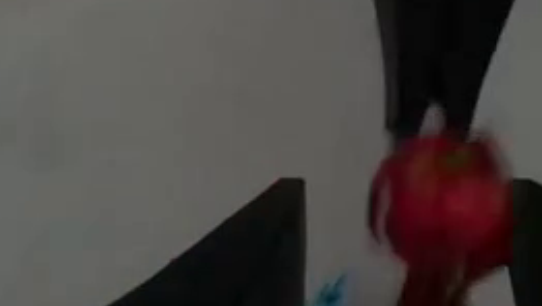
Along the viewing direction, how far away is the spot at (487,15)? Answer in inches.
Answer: 4.3 inches
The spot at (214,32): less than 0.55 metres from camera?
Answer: Yes
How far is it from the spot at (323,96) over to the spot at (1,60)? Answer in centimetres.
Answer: 13.9 centimetres
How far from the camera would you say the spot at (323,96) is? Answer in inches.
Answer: 10.9 inches
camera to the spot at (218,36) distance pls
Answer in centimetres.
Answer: 30.4 centimetres
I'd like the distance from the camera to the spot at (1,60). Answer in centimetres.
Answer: 29.9 centimetres
